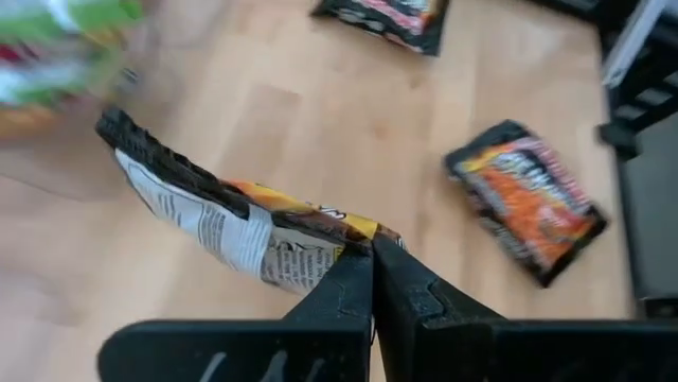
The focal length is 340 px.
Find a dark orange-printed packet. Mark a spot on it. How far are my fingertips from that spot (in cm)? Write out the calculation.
Where the fingertips would meet: at (374, 253), depth ~ 11.0 cm
Dark orange-printed packet: at (537, 212), depth ~ 31.4 cm
Ahead = object depth - fingertip depth = 31.4 - 11.0 = 20.4 cm
Right of the fingertips ~ 17.0 cm
Down from the fingertips ~ -0.1 cm
Straight-line distance = sqrt(ahead**2 + right**2 + down**2) = sqrt(20.4**2 + 17.0**2 + (-0.1)**2) = 26.6 cm
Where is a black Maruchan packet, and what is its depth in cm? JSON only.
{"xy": [404, 20], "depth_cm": 38.9}
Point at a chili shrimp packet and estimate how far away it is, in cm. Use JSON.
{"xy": [279, 237], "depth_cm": 11.1}
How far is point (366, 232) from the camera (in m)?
0.104
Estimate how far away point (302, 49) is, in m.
0.372
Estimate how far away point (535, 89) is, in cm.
42.7
